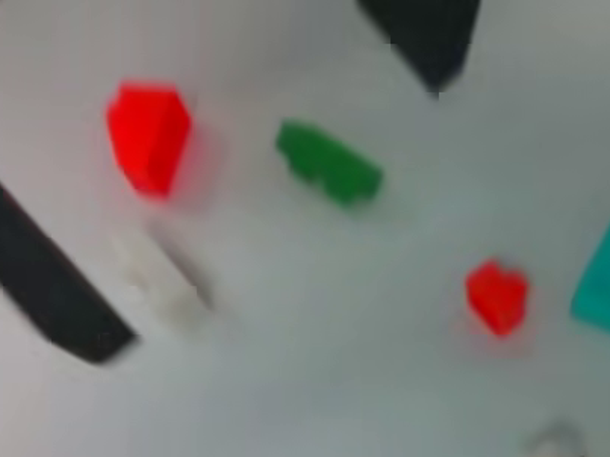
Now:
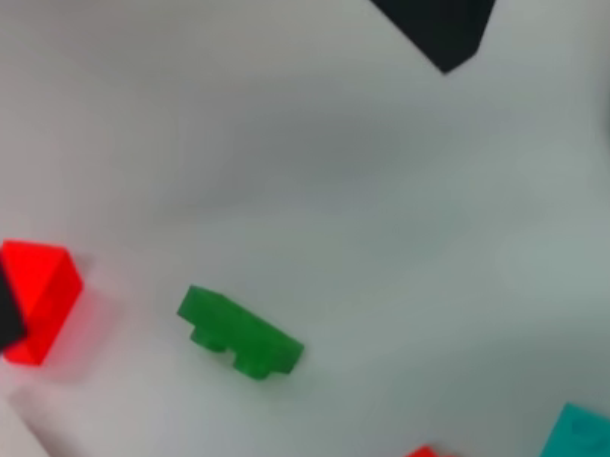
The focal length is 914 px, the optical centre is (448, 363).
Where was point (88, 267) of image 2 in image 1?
[194, 104]
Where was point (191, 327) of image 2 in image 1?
[287, 158]
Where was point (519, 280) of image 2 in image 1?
[577, 97]
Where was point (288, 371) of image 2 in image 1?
[371, 197]
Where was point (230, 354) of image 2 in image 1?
[321, 183]
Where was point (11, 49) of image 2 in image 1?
out of view
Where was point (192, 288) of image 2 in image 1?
[285, 121]
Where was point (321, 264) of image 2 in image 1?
[395, 90]
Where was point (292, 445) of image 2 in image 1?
[379, 262]
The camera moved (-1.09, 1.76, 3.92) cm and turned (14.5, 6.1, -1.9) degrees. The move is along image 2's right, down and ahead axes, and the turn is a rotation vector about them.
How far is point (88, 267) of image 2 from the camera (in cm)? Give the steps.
In image 1: (194, 104)
Lens distortion: small
Without the rotation = (194, 104) rotated by (-14.5, -6.1, 1.9) degrees = (103, 328)
Parallax in y = 328 − 267 = 61 px
Pixels from centre = 328 − 363 = -35 px
Depth = (focal length × move down − pixels from centre × move ahead) / parallax = (914 × 1.76 − (-35) × 3.92) / 61 = (1608.64 − (-137.2)) / 61 = 1745.84 / 61 = 28.6 cm
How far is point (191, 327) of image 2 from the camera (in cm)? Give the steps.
In image 1: (287, 158)
Lens distortion: small
Without the rotation = (287, 158) rotated by (-14.5, -6.1, 1.9) degrees = (192, 384)
Parallax in y = 384 − 327 = 57 px
Pixels from centre = 384 − 363 = 21 px
Depth = (focal length × move down − pixels from centre × move ahead) / parallax = (914 × 1.76 − 21 × 3.92) / 57 = (1608.64 − 82.32) / 57 = 1526.32 / 57 = 26.8 cm
